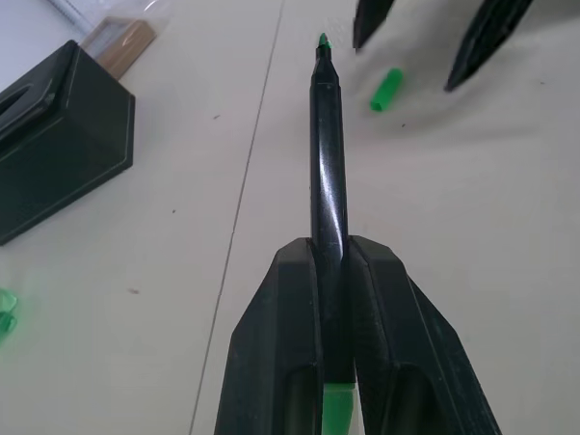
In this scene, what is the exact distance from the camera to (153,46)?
0.540 metres

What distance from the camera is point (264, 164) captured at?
0.287 meters

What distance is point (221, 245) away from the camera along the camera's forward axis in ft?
0.868

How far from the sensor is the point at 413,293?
0.069m

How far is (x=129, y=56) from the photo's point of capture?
506 mm

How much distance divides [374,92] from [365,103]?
0.010m

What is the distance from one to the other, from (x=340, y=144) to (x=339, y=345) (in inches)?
2.15

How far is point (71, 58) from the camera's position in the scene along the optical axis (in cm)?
37.5

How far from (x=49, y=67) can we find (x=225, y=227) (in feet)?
0.859

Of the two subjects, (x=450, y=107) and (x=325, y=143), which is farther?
(x=450, y=107)

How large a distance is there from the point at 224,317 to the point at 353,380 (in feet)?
0.529

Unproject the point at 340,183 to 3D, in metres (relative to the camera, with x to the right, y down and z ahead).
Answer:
(0.014, -0.009, 0.102)

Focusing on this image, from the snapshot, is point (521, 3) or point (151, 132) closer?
point (521, 3)

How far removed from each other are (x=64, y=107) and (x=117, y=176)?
0.085 meters

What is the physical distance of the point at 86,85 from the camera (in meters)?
0.376

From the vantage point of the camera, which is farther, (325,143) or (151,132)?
(151,132)

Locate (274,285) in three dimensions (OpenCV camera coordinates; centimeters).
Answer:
(-0.3, 1.3, 7.2)

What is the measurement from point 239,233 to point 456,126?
153mm

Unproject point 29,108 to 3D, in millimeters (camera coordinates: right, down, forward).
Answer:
(-226, -95, 328)

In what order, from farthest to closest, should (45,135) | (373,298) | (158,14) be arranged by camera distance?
(158,14) → (45,135) → (373,298)

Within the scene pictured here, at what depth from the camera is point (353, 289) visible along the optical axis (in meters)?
0.084

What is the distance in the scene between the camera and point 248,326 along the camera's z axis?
67 mm

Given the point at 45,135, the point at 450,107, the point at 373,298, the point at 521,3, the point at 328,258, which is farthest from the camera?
the point at 45,135
